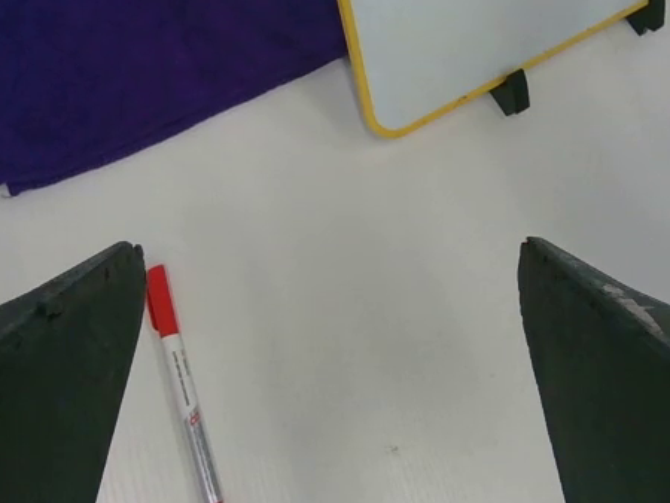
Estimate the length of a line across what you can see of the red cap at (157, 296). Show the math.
Real size ~ 3.9 cm
Opposite edges: (151, 270), (167, 335)
Size in pixels = sqrt((167 - 151)**2 + (335 - 270)**2) = 67 px
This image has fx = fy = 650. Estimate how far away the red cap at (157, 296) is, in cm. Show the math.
Depth = focal length * real size / size in pixels = 650 * 3.9 / 67 = 37.8 cm
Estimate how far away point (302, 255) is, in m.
0.406
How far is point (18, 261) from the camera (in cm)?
37.5
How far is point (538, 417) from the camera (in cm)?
38.9
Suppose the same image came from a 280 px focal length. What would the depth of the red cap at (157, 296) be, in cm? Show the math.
Depth = focal length * real size / size in pixels = 280 * 3.9 / 67 = 16.3 cm
